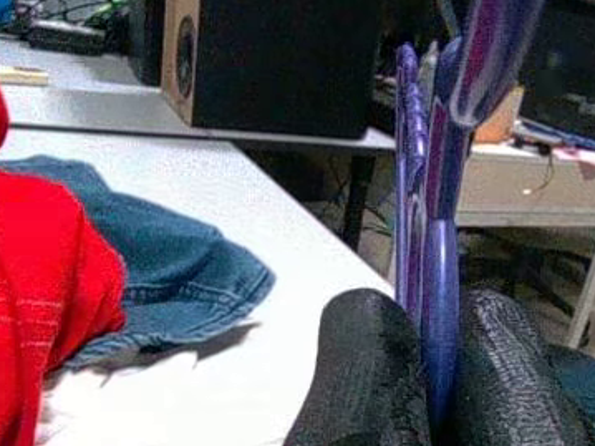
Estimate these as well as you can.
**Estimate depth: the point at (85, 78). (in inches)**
44.8 in

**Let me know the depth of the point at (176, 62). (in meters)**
1.014 m

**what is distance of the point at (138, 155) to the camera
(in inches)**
31.9 in

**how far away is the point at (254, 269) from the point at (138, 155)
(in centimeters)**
45.3 cm

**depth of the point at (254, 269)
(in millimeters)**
399 mm

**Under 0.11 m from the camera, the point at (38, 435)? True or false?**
False

